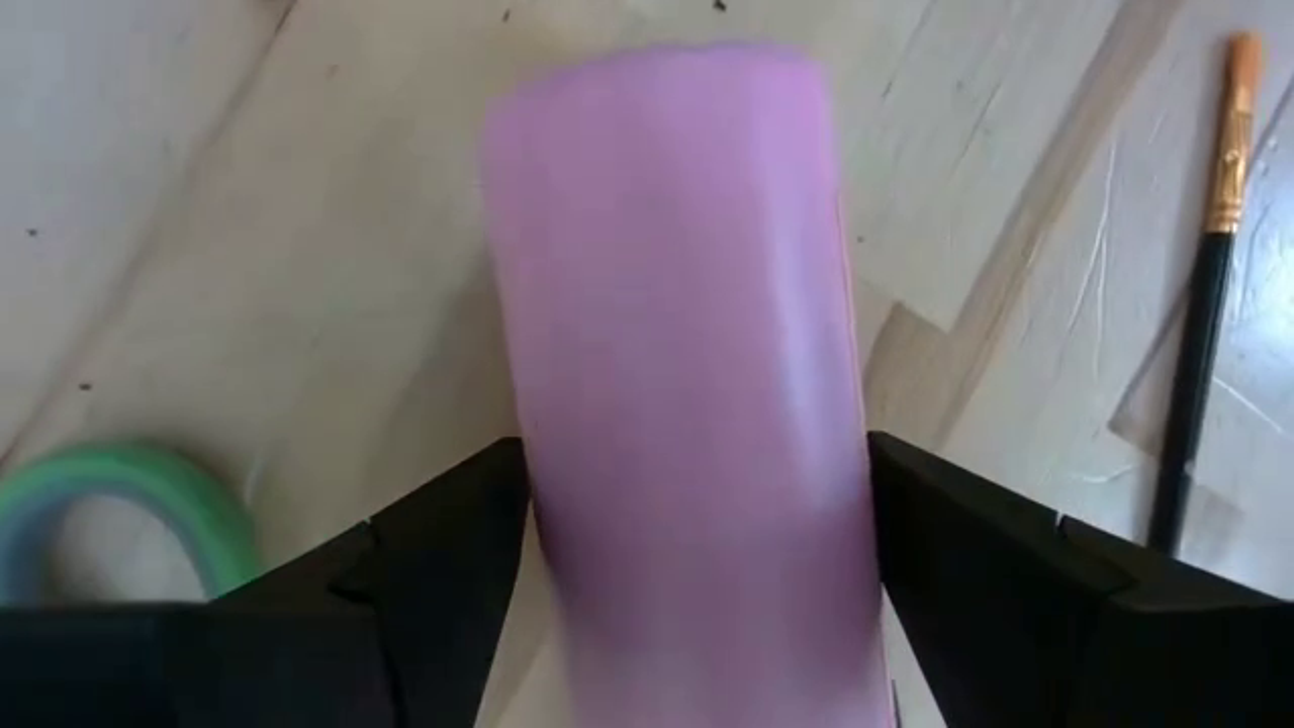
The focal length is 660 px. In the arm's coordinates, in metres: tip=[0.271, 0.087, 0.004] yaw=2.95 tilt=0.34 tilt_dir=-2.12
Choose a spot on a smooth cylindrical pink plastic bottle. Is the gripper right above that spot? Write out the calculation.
Smooth cylindrical pink plastic bottle: pixel (678, 365)
Where the gripper would land: (706, 473)
Offset right in the picture: about -0.009 m
Offset up in the picture: about 0.020 m
Picture right, in the arm's axes = (cos(yaw), sin(yaw)) = (cos(2.95), sin(2.95)) = (-0.982, 0.190)
Picture up, in the arm's axes = (-sin(yaw), cos(yaw)) = (-0.190, -0.982)
Move = offset right * picture right + offset up * picture up = -0.009 * (-0.982, 0.190) + 0.020 * (-0.190, -0.982) = (0.005, -0.021) m
New position = tip + move = (0.271, 0.087) + (0.005, -0.021) = (0.276, 0.066) m
Distance to move = sqrt(0.005^2 + (-0.021)^2) = 0.022 m
Lined up (within 0.02 m)? 0.022 >= 0.02, so no
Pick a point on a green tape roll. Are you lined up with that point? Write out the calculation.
Green tape roll: pixel (112, 514)
Where the gripper would land: (706, 473)
Offset right in the picture: about -0.103 m
Offset up in the picture: about -0.009 m
Picture right, in the arm's axes = (cos(yaw), sin(yaw)) = (cos(2.95), sin(2.95)) = (-0.982, 0.190)
Picture up, in the arm's axes = (-sin(yaw), cos(yaw)) = (-0.190, -0.982)
Move = offset right * picture right + offset up * picture up = -0.103 * (-0.982, 0.190) + (-0.009) * (-0.190, -0.982) = (0.103, -0.011) m
New position = tip + move = (0.271, 0.087) + (0.103, -0.011) = (0.374, 0.076) m
Distance to move = sqrt(0.103^2 + (-0.011)^2) = 0.104 m
Lined up (within 0.02 m)? 0.104 >= 0.02, so no
